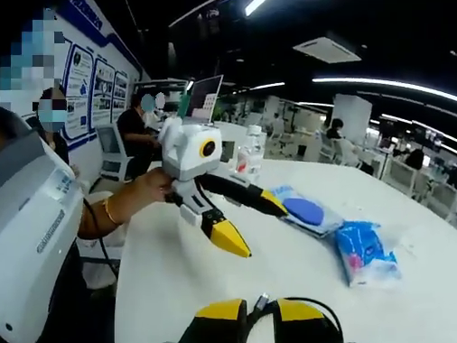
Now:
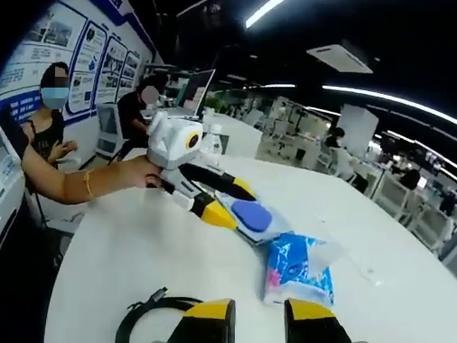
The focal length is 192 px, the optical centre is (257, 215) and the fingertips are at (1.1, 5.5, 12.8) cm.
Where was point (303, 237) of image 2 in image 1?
[363, 223]
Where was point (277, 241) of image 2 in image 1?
[342, 229]
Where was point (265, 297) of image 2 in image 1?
[351, 280]
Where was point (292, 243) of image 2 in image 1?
[358, 228]
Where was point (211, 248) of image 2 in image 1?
[279, 249]
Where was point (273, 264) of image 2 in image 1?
[349, 250]
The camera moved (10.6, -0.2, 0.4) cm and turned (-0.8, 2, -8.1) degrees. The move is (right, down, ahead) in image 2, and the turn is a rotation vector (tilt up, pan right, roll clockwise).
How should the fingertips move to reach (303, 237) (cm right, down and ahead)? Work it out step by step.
Same point in image 1: (363, 223)
Lens distortion: too large to triangulate
Estimated depth ~ 31.9 cm
Right of the camera ~ 7.8 cm
Down from the camera ~ 3.8 cm
From the fingertips = (right, down, depth) - fingertips = (7.8, 3.8, 31.9) - (1.1, 5.5, 12.8) = (6.7, -1.7, 19.1) cm
Between the fingers? no
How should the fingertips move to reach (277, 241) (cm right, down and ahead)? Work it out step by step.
Same point in image 1: (342, 229)
Lens distortion: too large to triangulate
Estimated depth ~ 32.5 cm
Right of the camera = (x - centre x) * depth / focal length = (277 - 257) * 32.5 / 192 = 3.4 cm
Down from the camera = (y - centre y) * depth / focal length = (241 - 215) * 32.5 / 192 = 4.4 cm
From the fingertips = (right, down, depth) - fingertips = (3.4, 4.4, 32.5) - (1.1, 5.5, 12.8) = (2.3, -1.1, 19.7) cm
Between the fingers? no
